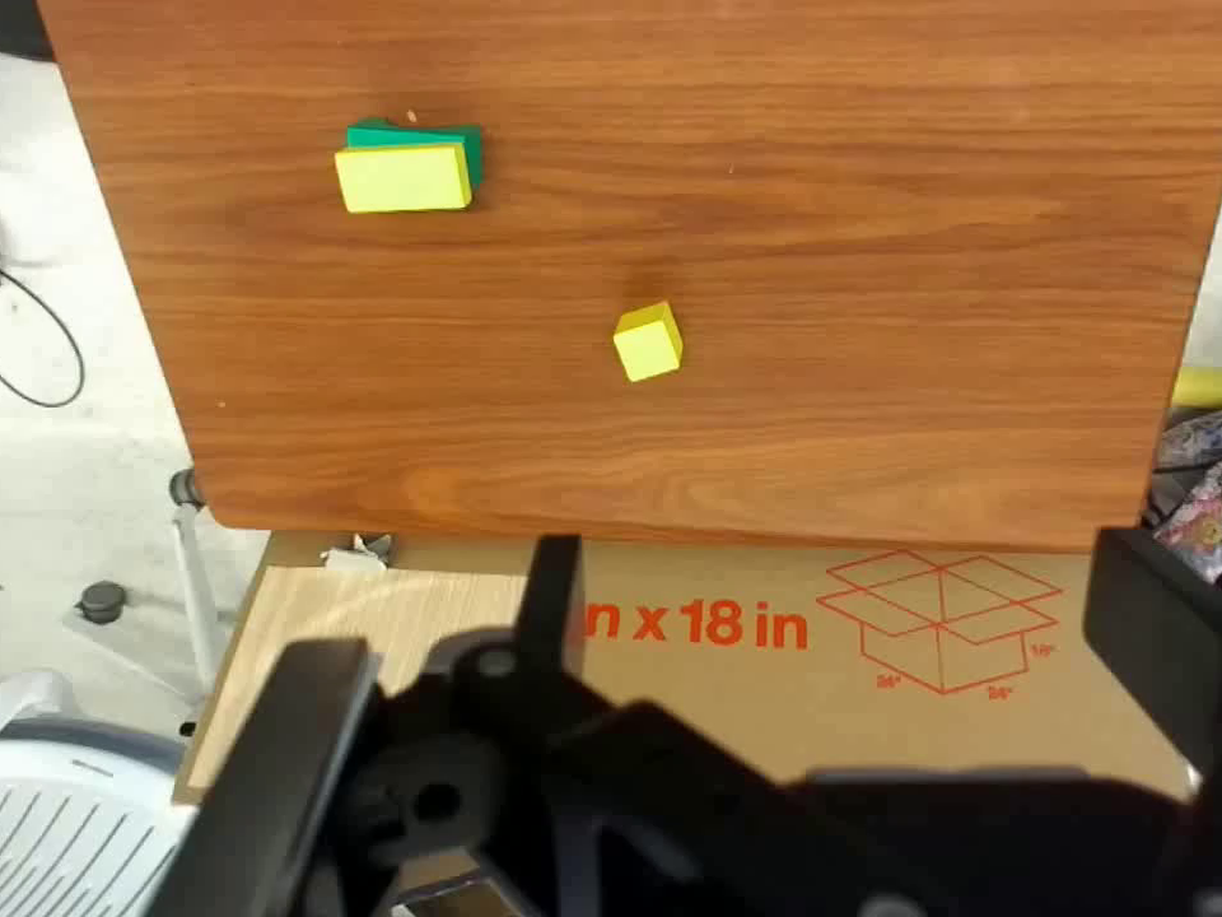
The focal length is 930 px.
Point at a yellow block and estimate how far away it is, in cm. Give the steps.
Position in the image: (402, 181)
Edges: (340, 182), (467, 175)
Size in pixels = √((467 - 340)² + (182 - 175)²) = 127 px
True size ≈ 6.3 cm
Distance = focal length · true size / size in pixels = 930 · 6.3 / 127 = 46.1 cm
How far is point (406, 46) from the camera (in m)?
0.462
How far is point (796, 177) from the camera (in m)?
0.474
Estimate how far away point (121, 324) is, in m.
1.420
